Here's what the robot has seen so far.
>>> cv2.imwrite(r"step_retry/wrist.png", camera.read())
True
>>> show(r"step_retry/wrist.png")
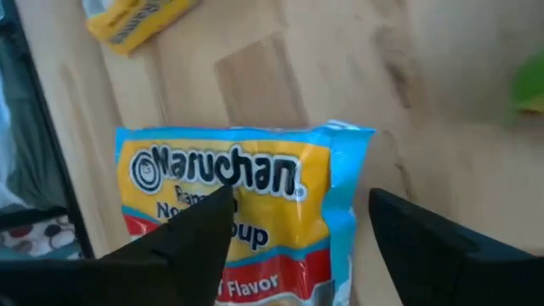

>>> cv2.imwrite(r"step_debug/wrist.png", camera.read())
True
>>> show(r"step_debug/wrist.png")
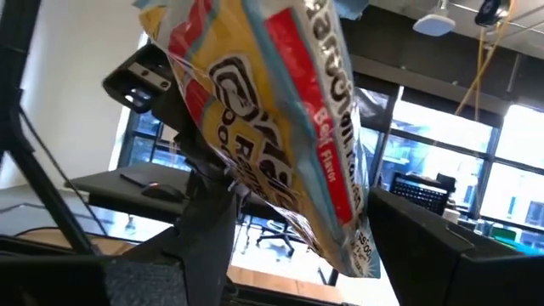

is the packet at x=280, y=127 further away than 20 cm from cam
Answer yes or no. No.
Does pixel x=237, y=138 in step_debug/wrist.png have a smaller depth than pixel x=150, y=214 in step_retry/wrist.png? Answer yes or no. Yes.
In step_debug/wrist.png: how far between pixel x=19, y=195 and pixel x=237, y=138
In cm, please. 359.8 cm.
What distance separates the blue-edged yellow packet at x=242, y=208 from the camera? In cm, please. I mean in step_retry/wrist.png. 10.8 cm.
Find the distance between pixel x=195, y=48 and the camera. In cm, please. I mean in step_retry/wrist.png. 14.5 cm.
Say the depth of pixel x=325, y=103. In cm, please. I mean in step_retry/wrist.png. 11.7 cm.
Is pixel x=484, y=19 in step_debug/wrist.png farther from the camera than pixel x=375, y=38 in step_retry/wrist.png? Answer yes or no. Yes.
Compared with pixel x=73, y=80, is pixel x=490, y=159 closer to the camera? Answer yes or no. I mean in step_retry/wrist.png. Yes.
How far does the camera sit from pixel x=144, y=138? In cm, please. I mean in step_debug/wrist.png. 322.8 cm.
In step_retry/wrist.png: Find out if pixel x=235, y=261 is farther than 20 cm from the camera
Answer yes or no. No.
